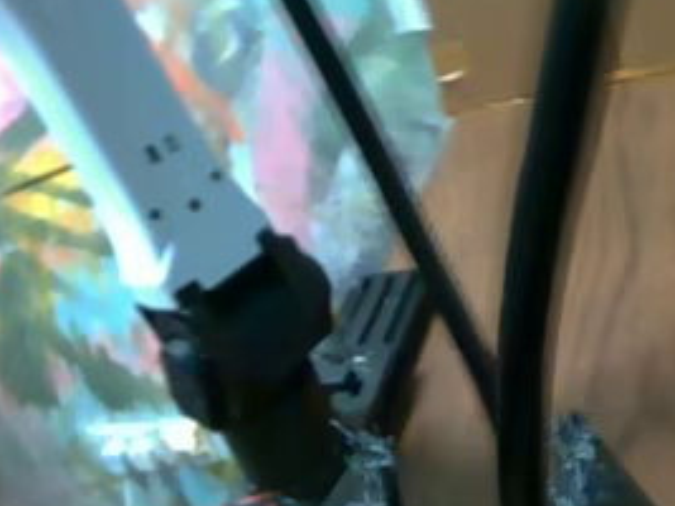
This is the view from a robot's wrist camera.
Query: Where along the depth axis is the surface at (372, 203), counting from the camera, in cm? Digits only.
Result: 106.5
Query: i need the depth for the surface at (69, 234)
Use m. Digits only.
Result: 1.285
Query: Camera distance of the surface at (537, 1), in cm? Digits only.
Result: 84.2
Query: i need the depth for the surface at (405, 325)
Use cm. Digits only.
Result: 58.1
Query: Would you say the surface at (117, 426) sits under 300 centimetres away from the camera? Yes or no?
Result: Yes.
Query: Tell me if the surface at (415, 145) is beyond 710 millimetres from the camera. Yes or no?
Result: Yes.
